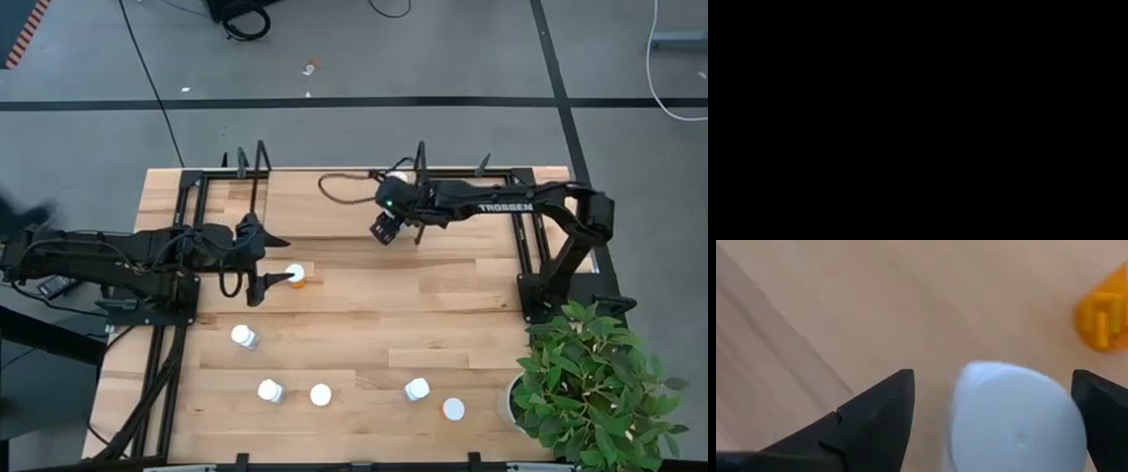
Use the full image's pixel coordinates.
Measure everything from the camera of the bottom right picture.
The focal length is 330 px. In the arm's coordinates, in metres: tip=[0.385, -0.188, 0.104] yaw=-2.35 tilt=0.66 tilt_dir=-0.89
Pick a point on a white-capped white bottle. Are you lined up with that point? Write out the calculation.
White-capped white bottle: pixel (1015, 430)
Where the gripper would land if it went straight down: (998, 379)
Offset right in the picture ≈ 0.001 m
Offset up in the picture ≈ -0.016 m
Picture right, in the arm's axes = (cos(yaw), sin(yaw)) = (cos(-2.35), sin(-2.35)) = (-0.703, -0.711)
Picture up, in the arm's axes = (-sin(yaw), cos(yaw)) = (0.711, -0.703)
Move = offset right × picture right + offset up × picture up = 0.001 × (-0.703, -0.711) + (-0.016) × (0.711, -0.703) = (-0.012, 0.011) m
Goal = tip + move = (0.385, -0.188) + (-0.012, 0.011) = (0.373, -0.177) m
Distance to move = √((-0.012)² + 0.011²) = 0.016 m
Lined up (within 0.02 m)? 0.016 < 0.02, so yes
